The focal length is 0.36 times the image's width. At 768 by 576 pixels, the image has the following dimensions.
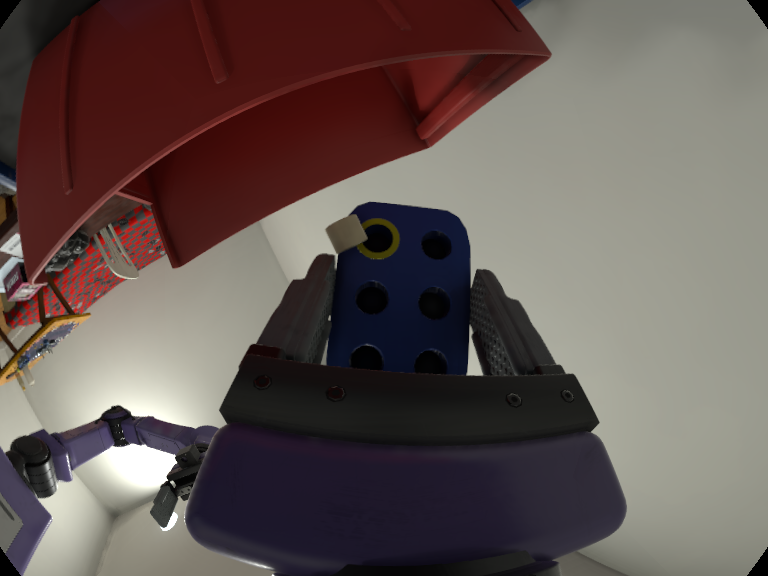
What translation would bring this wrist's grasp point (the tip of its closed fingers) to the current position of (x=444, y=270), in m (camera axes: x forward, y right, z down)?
(0.000, 0.023, -0.007)

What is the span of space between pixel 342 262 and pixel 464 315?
73 mm

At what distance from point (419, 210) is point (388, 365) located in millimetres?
91

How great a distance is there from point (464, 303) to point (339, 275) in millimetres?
70

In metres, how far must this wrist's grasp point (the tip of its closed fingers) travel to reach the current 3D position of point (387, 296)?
0.012

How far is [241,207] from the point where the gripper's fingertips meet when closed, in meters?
0.137

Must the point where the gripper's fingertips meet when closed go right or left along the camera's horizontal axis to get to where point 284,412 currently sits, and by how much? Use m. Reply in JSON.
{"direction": "left", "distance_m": 0.032}

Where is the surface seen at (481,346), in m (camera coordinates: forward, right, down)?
(0.126, 0.046, 0.028)

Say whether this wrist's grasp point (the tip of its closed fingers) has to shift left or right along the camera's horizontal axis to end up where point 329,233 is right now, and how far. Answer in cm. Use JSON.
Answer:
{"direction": "left", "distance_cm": 3.5}

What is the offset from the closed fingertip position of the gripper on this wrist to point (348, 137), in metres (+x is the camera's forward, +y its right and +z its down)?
(0.048, -0.040, -0.118)

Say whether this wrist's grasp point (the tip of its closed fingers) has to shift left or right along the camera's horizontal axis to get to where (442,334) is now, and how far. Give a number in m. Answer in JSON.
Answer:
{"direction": "right", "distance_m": 0.020}

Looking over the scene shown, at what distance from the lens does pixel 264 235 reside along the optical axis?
8.073 feet

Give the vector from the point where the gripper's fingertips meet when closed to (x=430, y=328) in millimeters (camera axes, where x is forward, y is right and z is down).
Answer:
(-7, 13, 24)

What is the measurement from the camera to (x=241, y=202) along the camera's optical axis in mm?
186

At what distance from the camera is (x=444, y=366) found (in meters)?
0.147

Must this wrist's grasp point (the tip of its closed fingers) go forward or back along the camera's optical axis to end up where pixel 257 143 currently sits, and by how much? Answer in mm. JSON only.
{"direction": "forward", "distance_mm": 29}

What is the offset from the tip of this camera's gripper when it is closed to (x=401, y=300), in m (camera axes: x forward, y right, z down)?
(-0.005, -0.002, 0.009)

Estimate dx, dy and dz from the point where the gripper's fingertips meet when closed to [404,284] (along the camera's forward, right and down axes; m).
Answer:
(-0.003, 0.000, 0.001)

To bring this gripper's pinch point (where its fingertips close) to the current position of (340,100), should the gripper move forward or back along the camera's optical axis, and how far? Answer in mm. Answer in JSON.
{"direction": "forward", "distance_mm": 41}

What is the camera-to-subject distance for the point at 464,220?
0.435 m
